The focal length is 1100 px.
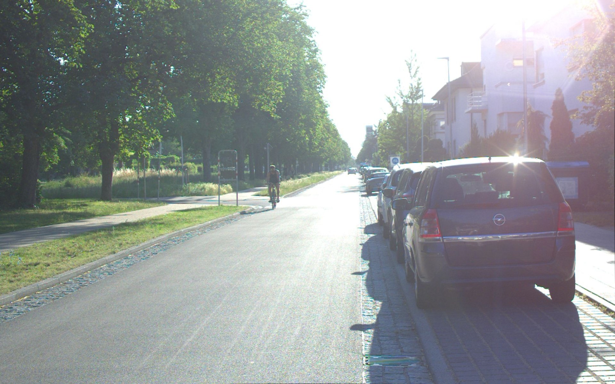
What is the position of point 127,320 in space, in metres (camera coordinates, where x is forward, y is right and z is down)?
(11.71, -1.90, 1.41)

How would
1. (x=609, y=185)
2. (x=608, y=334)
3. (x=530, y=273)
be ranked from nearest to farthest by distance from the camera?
(x=608, y=334) < (x=530, y=273) < (x=609, y=185)

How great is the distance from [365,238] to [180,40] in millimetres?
18577

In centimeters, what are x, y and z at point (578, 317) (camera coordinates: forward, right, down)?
(1118, 279, 131)

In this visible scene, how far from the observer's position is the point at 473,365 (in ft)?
29.0

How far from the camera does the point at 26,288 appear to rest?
47.5 feet

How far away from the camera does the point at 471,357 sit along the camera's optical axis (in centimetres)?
912

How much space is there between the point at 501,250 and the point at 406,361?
2.61 meters

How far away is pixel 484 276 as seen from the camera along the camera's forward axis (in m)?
11.3

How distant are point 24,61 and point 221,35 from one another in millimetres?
10674

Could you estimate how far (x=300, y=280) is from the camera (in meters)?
15.5

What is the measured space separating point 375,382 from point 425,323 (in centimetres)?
301

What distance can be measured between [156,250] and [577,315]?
39.6 feet

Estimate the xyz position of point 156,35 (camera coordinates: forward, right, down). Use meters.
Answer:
(36.24, -4.91, -5.02)

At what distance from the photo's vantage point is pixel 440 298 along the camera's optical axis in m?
11.8

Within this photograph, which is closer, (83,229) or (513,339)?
(513,339)

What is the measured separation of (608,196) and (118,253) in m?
16.6

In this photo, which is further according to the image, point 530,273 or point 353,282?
point 353,282

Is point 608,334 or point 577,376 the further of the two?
point 608,334

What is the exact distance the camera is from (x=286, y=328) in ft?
35.9

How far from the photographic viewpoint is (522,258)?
1125 cm

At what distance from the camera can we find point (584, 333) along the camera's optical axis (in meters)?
10.2

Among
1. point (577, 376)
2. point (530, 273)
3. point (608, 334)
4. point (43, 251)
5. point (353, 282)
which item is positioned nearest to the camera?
point (577, 376)
